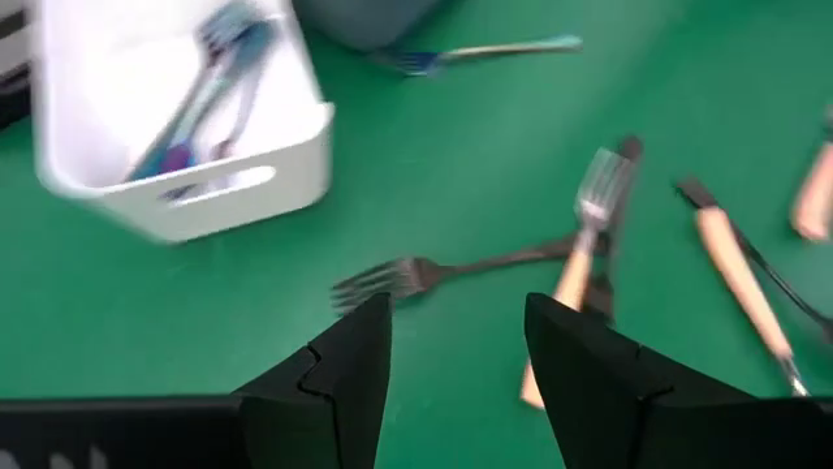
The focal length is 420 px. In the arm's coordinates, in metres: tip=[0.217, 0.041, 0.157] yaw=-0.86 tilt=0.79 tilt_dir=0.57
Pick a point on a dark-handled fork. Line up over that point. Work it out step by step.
Dark-handled fork: at (449, 270)
Where the gripper would land: (401, 382)
Gap right in the picture ~ 0.031 m
Gap up in the picture ~ 0.072 m
Picture right, in the arm's axes = (cos(yaw), sin(yaw)) = (cos(-0.86), sin(-0.86)) = (0.652, -0.758)
Picture up, in the arm's axes = (-sin(yaw), cos(yaw)) = (0.758, 0.652)
Move = gap right * picture right + gap up * picture up = 0.031 * (0.652, -0.758) + 0.072 * (0.758, 0.652) = (0.075, 0.023) m
Target = tip + move = (0.217, 0.041) + (0.075, 0.023) = (0.292, 0.064) m
Length of the move = sqrt(0.075**2 + 0.023**2) = 0.078 m
Lined up to begin with (within 0.02 m)? 0.078 >= 0.02, so no
